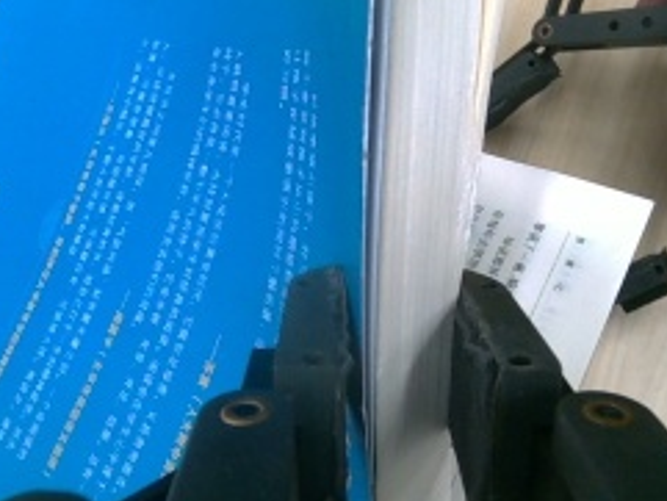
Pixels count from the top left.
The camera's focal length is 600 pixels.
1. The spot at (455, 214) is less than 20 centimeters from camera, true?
yes
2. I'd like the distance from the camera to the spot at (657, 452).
~6.2 centimeters
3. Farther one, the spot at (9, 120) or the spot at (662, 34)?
the spot at (9, 120)
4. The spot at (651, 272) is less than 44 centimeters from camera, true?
yes
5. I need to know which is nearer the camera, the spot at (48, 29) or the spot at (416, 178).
the spot at (416, 178)
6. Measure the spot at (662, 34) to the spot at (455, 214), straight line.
~14.8 centimeters
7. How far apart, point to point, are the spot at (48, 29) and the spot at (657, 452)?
~27.7 centimeters
